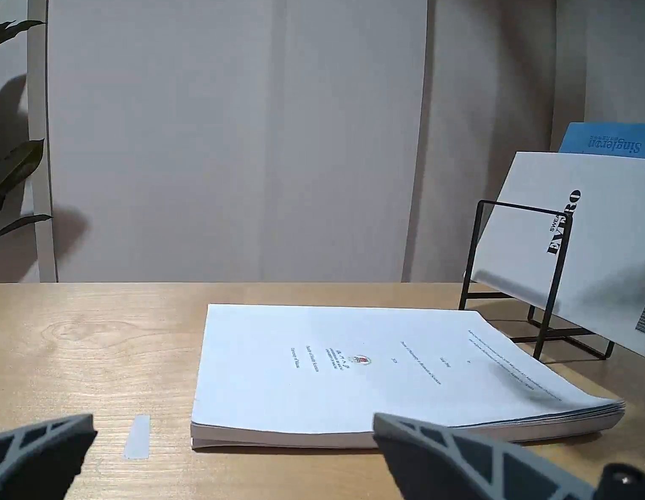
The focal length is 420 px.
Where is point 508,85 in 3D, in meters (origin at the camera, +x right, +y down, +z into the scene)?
(0.797, -0.701, 1.839)

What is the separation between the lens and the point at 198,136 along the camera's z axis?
4.787 ft

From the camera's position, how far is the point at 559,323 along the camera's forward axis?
1.731 feet

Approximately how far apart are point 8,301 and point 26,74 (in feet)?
3.344

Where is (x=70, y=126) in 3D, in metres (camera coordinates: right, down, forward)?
(-0.852, -0.449, 1.310)

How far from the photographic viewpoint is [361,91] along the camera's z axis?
56.71 inches

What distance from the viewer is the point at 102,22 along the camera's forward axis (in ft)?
4.235

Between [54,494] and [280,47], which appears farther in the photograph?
[280,47]

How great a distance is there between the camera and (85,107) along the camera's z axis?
1.317 metres

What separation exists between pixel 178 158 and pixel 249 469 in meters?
1.402

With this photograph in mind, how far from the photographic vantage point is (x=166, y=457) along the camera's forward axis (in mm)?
207

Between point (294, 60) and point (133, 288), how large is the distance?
3.543 ft

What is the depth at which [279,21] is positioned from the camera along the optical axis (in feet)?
4.610

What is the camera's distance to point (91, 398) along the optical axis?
0.252m

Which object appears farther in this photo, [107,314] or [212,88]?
[212,88]

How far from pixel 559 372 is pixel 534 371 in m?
0.060

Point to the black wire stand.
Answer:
[551,302]

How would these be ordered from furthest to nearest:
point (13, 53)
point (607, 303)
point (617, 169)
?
point (13, 53)
point (617, 169)
point (607, 303)
